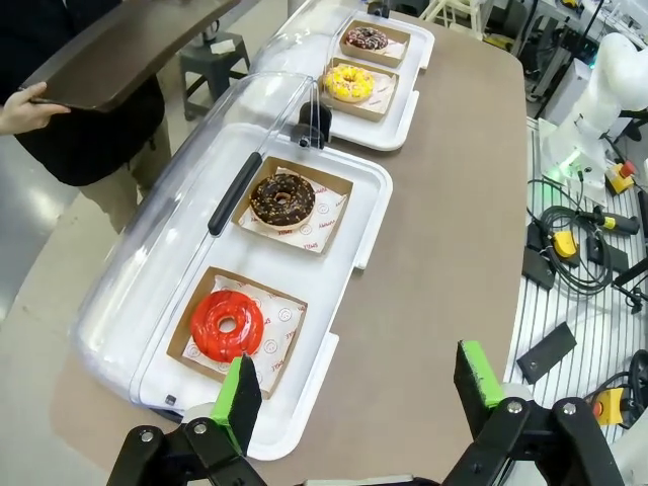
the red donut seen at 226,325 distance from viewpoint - 0.449m.
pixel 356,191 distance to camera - 0.581m.
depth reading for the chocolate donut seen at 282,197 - 0.526m.
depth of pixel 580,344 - 0.622m.
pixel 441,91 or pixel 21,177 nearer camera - Pixel 441,91.
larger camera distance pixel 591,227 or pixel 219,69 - Pixel 219,69.
